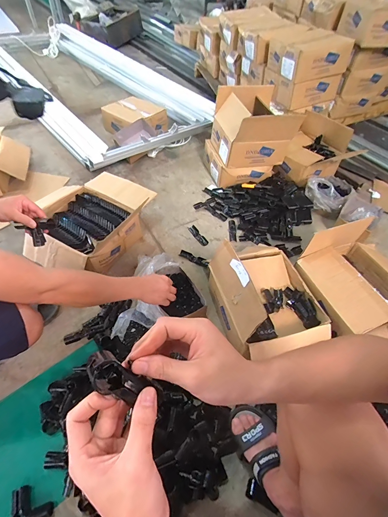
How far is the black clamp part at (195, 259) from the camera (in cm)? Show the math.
Endpoints: (179, 253), (208, 264)
True size ≈ 12.8 cm
Size in pixels = √((208 - 179)² + (264 - 253)²) = 31 px
Focal length ≈ 280 px
Depth = focal length · true size / size in pixels = 280 · 12.8 / 31 = 115.6 cm
